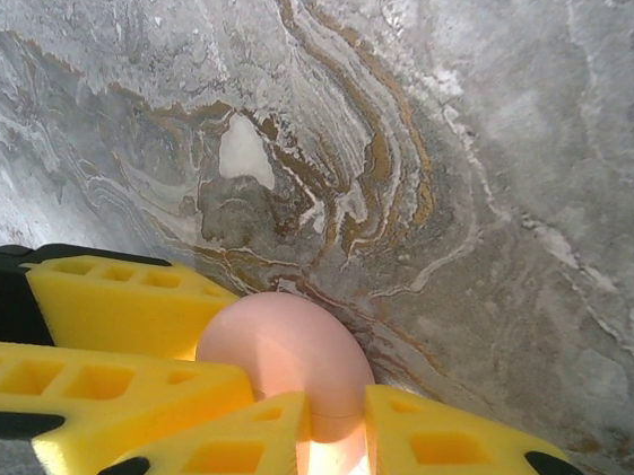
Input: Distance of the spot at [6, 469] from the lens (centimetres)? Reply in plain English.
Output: From where the picture was taken, the spot at [6, 469] is about 7 cm away.
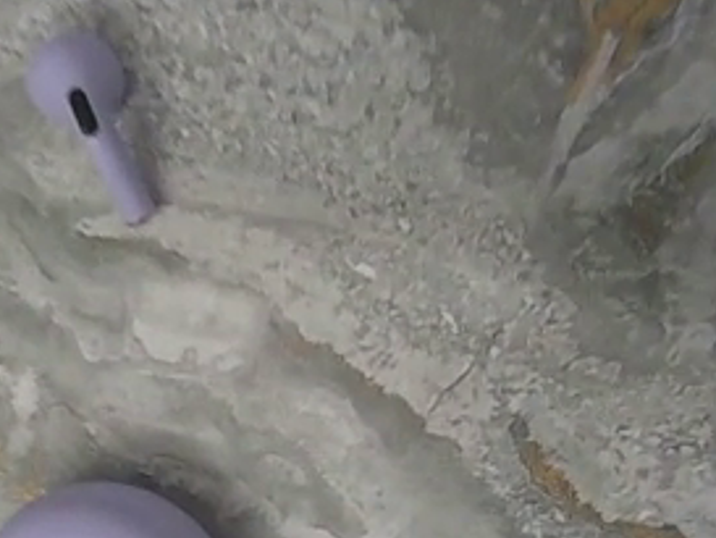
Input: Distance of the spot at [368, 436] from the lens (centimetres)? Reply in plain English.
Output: From where the picture was taken, the spot at [368, 436] is about 17 cm away.
